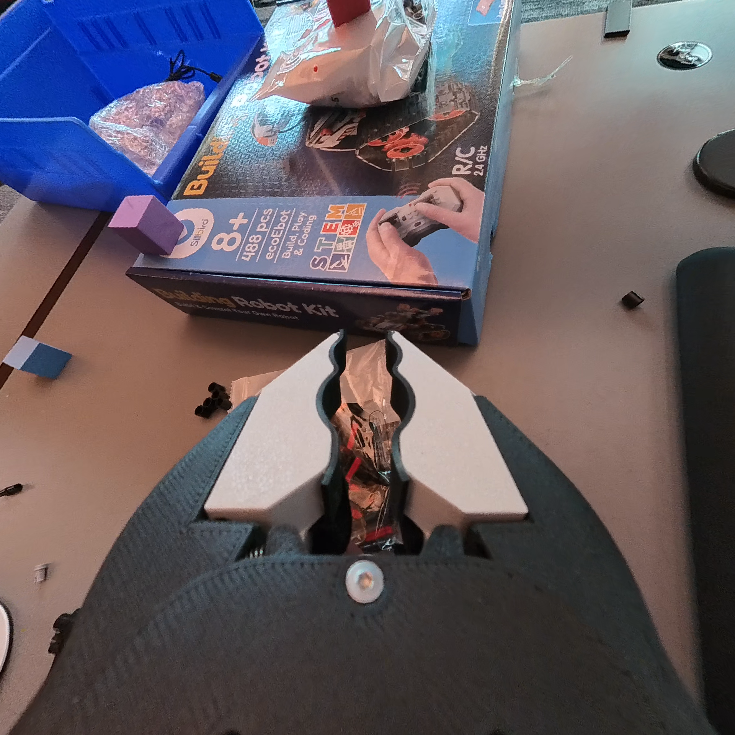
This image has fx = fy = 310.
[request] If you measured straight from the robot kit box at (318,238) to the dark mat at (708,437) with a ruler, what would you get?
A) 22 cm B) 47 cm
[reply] A)
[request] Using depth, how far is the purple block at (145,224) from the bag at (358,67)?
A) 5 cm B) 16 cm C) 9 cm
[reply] B)
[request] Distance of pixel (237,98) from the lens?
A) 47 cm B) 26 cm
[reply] B)
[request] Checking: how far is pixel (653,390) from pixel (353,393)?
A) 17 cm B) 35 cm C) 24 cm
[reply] A)
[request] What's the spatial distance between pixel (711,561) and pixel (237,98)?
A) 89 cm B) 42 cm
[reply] B)
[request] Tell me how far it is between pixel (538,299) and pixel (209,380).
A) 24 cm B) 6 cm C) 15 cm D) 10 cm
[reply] A)
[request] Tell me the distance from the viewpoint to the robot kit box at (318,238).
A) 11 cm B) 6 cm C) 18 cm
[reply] C)
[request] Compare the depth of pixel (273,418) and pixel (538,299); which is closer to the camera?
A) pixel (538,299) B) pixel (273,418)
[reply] B)
